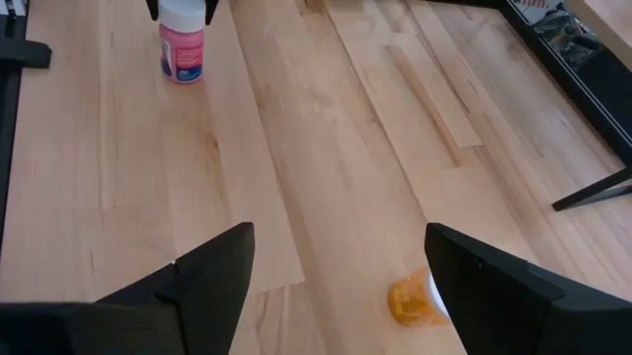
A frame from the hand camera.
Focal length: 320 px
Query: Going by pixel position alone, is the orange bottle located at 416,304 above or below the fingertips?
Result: Below
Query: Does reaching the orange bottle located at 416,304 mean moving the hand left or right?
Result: Right
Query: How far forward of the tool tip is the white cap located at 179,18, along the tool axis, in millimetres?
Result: Roughly 192 millimetres
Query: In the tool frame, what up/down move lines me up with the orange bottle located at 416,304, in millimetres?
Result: Down: 108 millimetres
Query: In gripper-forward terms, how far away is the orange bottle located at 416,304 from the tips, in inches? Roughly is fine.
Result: Roughly 3 inches
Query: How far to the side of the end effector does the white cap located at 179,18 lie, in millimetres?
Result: Left: 122 millimetres
